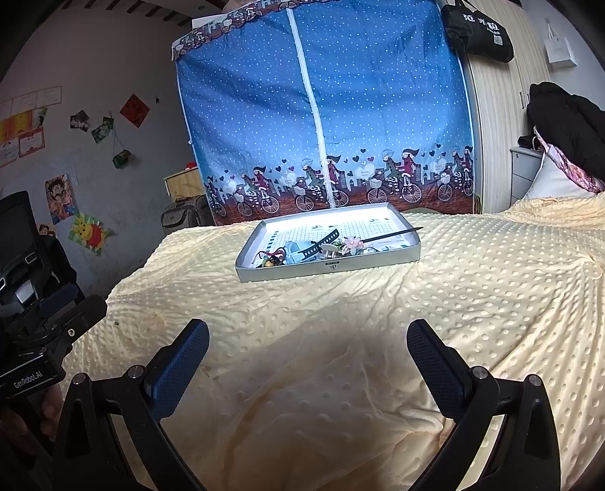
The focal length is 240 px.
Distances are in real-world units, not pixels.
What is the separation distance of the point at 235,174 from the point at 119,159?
5.061 ft

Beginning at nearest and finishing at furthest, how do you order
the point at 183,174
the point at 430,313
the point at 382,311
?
the point at 430,313 < the point at 382,311 < the point at 183,174

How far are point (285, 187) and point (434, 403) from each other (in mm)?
1135

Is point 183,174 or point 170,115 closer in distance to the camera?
point 183,174

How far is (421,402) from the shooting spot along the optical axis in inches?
6.25

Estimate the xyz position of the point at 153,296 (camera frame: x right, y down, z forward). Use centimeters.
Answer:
(-28.2, 9.3, 37.4)

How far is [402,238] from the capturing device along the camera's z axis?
1.549 ft

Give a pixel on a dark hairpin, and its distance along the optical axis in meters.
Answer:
(392, 234), 0.417 meters

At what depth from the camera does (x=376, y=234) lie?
1.664 feet

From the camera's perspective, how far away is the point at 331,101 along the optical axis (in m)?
0.929

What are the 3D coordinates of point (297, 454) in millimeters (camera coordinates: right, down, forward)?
(-5, 166, 133)

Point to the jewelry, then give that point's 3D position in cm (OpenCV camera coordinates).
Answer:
(315,250), at (2.3, 0.9, 42.8)

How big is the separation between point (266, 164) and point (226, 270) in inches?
32.27

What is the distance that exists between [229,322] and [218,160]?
3.715 ft

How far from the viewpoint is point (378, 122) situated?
3.005ft

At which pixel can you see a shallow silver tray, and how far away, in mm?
(331, 268), 406 mm

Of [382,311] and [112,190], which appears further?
[112,190]

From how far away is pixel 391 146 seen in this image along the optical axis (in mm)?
946

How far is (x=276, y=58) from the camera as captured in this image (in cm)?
88.2

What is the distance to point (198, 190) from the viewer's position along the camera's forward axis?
155.3 centimetres
